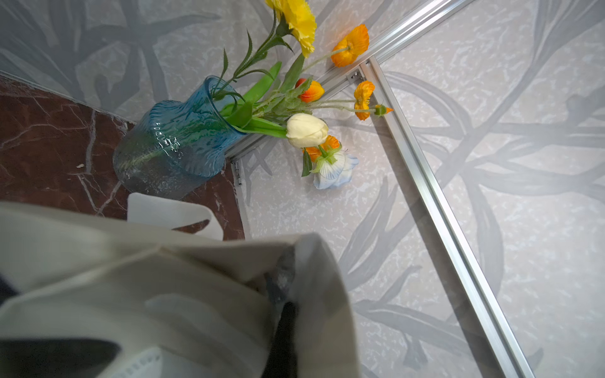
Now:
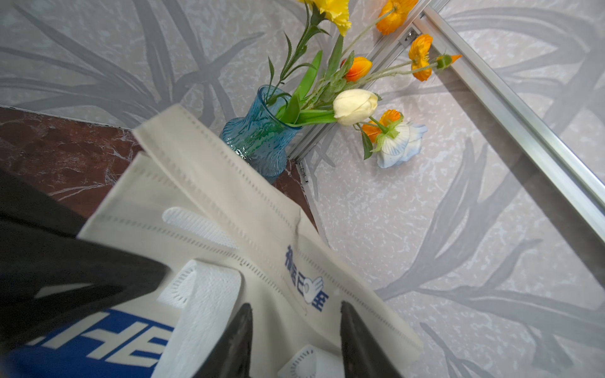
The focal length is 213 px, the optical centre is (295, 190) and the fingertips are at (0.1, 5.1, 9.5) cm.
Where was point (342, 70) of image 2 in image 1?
[298, 90]
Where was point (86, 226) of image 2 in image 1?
out of view
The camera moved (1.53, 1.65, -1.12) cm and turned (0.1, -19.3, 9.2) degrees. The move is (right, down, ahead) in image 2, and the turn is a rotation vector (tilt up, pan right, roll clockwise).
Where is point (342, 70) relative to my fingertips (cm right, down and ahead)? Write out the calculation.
Match in image 1: (298, 90)
Lens distortion: small, but non-square pixels can throw off triangulation
Depth by eye ≈ 27.2 cm
Right of the camera ≈ 6.0 cm
Down from the camera ≈ -14.3 cm
From the fingertips = (right, down, depth) - fingertips = (6.0, -14.3, 27.2) - (0.1, 5.1, 9.5) = (5.9, -19.4, 17.7) cm
Between the fingers? no
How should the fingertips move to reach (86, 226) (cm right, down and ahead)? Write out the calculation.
Match in image 1: out of view, so can't triangulate
Depth by eye ≈ 7.9 cm
Right of the camera = (x - centre x) · depth / focal length = (86 - 295) · 7.9 / 213 = -7.8 cm
Down from the camera = (y - centre y) · depth / focal length = (226 - 190) · 7.9 / 213 = 1.3 cm
From the fingertips = (right, down, depth) - fingertips = (-7.8, 1.3, 7.9) - (0.1, 5.1, 9.5) = (-7.9, -3.8, -1.6) cm
Between the fingers? no
